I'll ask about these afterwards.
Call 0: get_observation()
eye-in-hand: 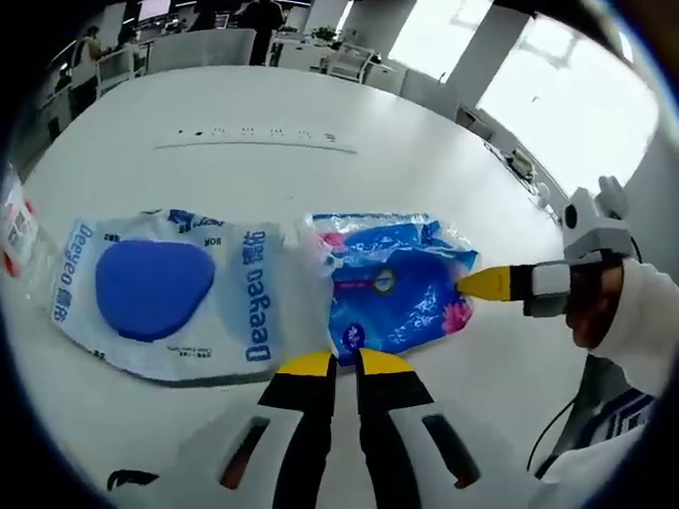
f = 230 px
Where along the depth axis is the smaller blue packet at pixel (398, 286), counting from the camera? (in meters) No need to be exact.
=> Its depth is about 0.15 m.
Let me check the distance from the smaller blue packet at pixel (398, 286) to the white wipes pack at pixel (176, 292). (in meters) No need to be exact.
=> I'd say 0.15 m.
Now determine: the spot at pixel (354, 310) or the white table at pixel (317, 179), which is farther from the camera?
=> The white table at pixel (317, 179) is the farther one.
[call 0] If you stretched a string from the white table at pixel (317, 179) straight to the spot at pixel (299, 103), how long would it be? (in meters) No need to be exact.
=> Around 0.26 m, point to point.
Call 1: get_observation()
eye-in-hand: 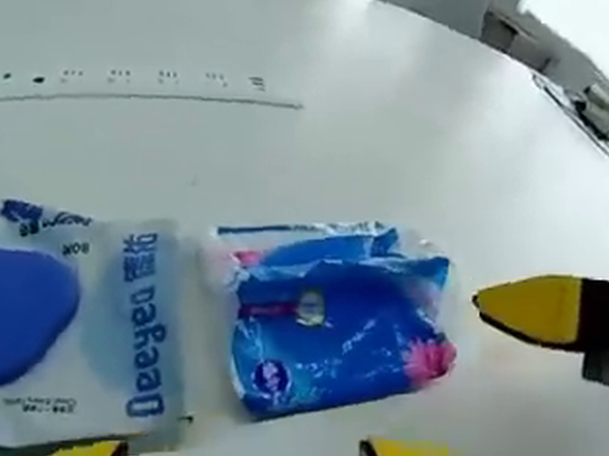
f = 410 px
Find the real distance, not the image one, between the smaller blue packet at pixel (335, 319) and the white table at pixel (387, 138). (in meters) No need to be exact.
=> My estimate is 0.23 m.
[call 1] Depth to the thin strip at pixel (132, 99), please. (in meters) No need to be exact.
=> About 0.29 m.
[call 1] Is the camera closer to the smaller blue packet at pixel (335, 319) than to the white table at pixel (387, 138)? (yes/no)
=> yes
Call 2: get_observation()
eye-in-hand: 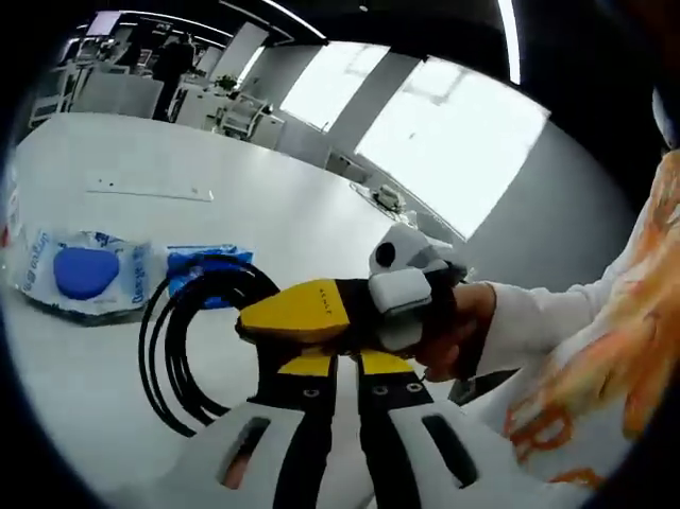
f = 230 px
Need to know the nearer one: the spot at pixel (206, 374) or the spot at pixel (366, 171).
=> The spot at pixel (206, 374) is closer to the camera.
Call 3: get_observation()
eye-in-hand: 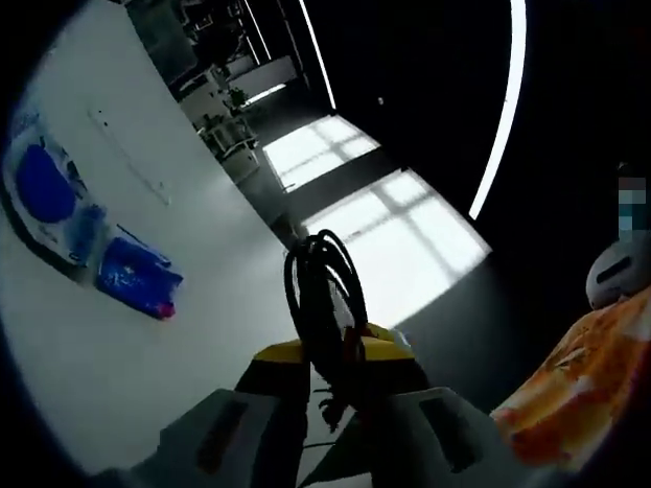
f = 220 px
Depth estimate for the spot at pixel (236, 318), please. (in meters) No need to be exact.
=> Its depth is about 0.44 m.
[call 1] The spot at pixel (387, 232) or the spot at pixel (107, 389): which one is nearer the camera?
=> That's the spot at pixel (107, 389).
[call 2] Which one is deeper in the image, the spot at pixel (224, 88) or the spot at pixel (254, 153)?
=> The spot at pixel (224, 88) lies farther out.
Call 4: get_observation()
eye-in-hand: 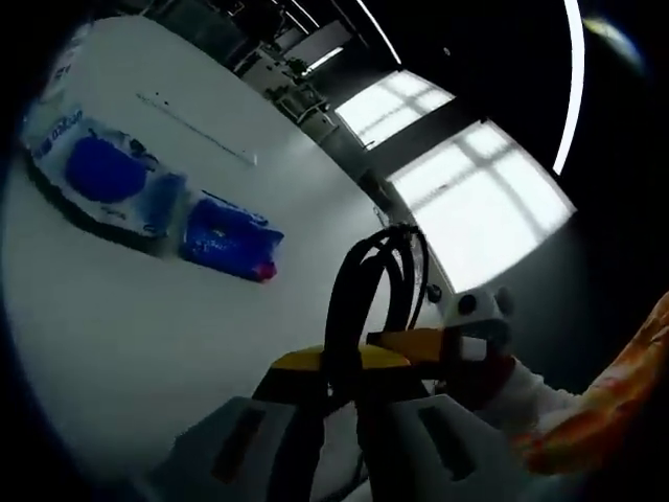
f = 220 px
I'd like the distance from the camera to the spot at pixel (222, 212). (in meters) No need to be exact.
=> 0.22 m from the camera.
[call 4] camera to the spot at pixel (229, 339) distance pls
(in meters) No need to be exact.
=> Roughly 0.18 m.
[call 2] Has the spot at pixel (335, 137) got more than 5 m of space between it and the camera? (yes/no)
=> no
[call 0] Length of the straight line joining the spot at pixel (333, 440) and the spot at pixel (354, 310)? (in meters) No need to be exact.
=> Estimated: 0.09 m.
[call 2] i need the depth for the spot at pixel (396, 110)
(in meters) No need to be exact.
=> It's 2.36 m away.
